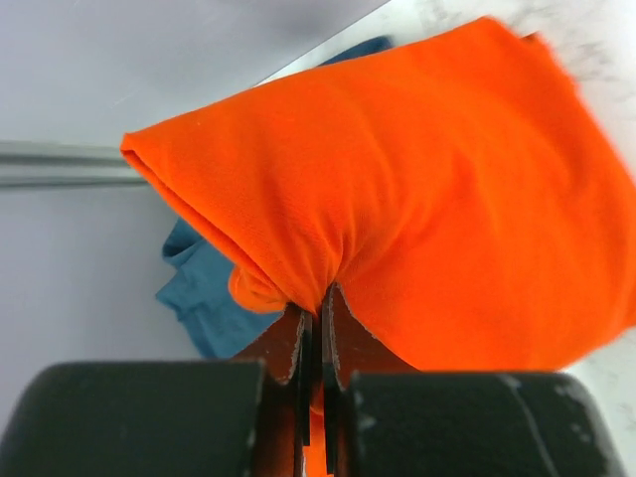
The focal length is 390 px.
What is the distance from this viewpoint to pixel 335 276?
13.0 centimetres

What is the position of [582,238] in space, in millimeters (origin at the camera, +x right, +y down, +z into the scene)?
(143, -1, 213)

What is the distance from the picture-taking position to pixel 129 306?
363mm

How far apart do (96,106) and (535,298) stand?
0.319 m

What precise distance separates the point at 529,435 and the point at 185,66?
0.305 m

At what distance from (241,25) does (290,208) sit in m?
0.189

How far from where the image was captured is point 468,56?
23.1 centimetres

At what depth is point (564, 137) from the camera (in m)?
0.218

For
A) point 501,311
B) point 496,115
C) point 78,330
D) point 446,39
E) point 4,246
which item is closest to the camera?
point 501,311

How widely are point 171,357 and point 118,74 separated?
0.853 feet

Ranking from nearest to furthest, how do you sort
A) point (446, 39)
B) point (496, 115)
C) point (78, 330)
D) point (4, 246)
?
point (496, 115)
point (446, 39)
point (4, 246)
point (78, 330)

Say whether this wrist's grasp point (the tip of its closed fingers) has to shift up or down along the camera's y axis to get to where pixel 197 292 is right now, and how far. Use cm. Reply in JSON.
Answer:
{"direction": "down", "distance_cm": 3.0}

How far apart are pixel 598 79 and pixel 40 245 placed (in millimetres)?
413

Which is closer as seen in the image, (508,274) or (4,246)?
(508,274)

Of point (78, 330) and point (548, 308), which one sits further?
point (78, 330)

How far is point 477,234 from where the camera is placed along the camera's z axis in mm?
186

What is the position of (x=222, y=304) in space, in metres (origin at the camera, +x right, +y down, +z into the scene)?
(-0.092, 0.059, 0.353)

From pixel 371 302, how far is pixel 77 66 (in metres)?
0.226

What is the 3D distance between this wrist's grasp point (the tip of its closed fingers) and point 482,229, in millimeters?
90

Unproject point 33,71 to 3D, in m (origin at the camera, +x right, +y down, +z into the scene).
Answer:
(-0.169, -0.098, 0.224)

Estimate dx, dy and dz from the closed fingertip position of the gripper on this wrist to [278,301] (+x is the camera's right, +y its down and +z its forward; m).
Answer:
(-0.012, 0.001, -0.029)

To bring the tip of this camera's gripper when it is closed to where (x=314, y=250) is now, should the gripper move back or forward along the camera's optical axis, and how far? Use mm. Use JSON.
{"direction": "back", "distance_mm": 28}

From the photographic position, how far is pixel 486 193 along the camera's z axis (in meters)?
0.190

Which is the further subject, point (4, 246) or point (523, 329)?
point (4, 246)

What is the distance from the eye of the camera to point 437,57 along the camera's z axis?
0.743 ft

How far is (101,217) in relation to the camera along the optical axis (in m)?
0.363

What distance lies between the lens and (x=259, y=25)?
0.850 ft
